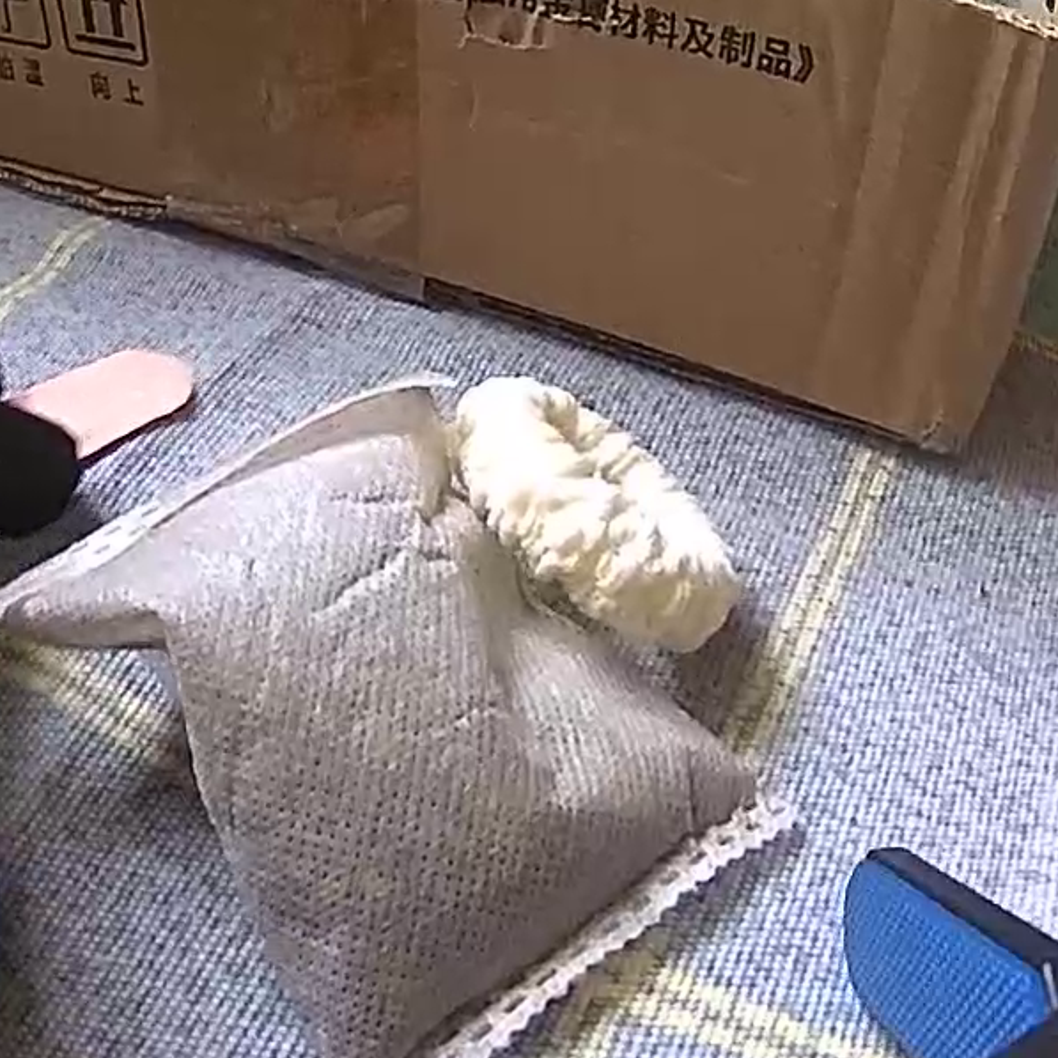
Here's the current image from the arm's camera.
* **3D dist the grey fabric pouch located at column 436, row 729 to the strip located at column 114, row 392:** 10.5 centimetres
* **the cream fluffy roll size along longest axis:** 4.5 centimetres
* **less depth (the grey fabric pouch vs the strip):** The grey fabric pouch
